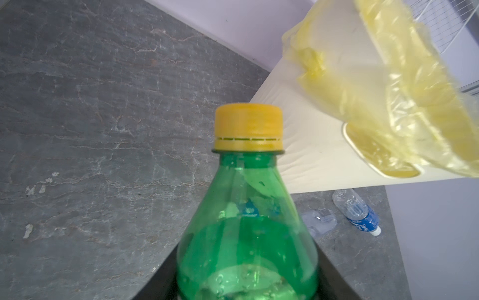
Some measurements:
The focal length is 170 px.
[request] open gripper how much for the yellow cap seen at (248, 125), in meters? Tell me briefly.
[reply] Maybe 0.018 m.
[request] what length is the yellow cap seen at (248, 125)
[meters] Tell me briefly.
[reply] I'd guess 0.030 m.
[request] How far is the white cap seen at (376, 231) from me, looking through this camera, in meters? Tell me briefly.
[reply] 0.483 m.
